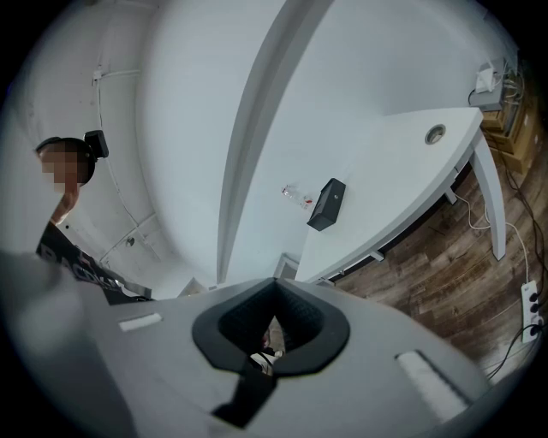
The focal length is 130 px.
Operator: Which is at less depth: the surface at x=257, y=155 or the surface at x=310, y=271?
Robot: Closer: the surface at x=310, y=271
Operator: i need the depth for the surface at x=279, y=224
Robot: The depth is 109.7 centimeters.
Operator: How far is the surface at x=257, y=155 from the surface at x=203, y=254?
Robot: The distance is about 172.6 centimeters.
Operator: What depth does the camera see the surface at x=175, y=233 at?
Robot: 188.3 centimeters.
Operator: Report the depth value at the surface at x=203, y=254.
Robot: Roughly 181.3 centimeters from the viewpoint.
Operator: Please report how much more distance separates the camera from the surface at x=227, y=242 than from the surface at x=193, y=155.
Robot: Looks like 72.4 centimeters.
